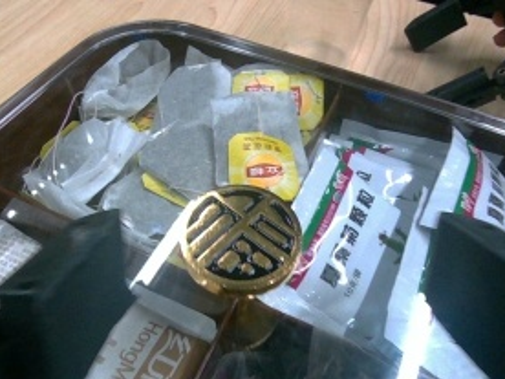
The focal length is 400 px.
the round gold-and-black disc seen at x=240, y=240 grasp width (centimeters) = 3.0
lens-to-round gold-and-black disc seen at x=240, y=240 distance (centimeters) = 10.3
